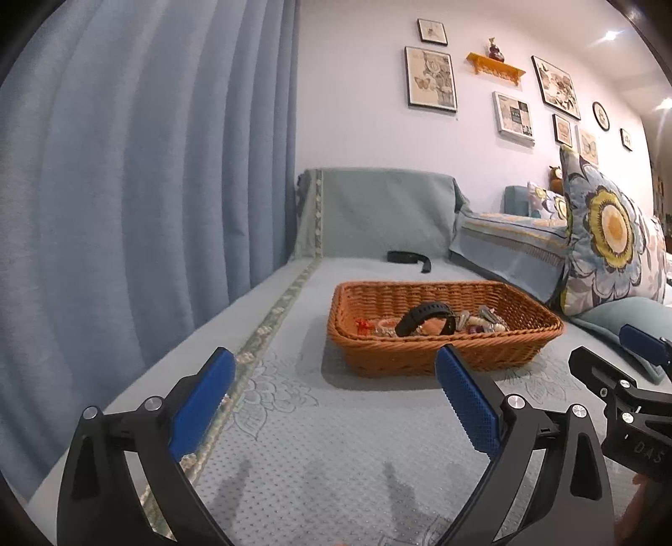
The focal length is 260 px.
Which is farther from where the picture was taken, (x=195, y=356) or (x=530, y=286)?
(x=530, y=286)

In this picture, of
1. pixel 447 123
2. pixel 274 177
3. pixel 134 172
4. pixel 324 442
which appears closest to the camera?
pixel 324 442

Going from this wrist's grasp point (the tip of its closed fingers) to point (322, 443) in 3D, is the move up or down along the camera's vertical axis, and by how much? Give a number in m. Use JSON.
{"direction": "down", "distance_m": 0.100}

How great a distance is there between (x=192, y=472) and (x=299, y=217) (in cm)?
118.3

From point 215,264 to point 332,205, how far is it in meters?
0.741

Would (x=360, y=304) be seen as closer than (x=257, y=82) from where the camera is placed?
Yes

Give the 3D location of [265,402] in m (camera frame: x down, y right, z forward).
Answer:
(0.123, -0.069, 0.227)

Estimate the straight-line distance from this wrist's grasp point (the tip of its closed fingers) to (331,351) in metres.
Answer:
0.205

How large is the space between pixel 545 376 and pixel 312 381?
287 mm

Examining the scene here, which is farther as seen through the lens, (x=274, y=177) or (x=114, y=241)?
(x=274, y=177)

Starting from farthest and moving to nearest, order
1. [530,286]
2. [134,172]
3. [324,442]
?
[530,286]
[134,172]
[324,442]

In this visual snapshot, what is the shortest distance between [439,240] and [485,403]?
3.969ft

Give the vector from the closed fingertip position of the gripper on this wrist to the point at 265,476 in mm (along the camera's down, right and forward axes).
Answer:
(110, -51, 11)

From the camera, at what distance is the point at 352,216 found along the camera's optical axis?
1201 millimetres

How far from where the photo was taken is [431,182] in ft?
3.878

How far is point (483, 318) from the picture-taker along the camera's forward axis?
1.001ft

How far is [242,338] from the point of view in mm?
367

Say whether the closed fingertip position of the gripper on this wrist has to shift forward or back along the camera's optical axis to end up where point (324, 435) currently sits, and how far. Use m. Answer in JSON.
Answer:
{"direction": "forward", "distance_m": 0.056}

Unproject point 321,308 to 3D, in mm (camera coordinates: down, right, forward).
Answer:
(59, -27, 484)

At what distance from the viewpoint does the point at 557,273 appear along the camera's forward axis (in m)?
0.453

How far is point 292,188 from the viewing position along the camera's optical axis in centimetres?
133.0

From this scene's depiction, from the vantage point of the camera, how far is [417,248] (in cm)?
117.2

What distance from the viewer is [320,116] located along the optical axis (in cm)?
126.1

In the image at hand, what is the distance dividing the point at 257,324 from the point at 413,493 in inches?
13.97

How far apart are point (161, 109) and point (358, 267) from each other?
76.3 cm

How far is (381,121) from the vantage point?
124.8 cm

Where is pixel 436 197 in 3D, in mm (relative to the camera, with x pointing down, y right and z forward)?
(-400, 501, 1177)
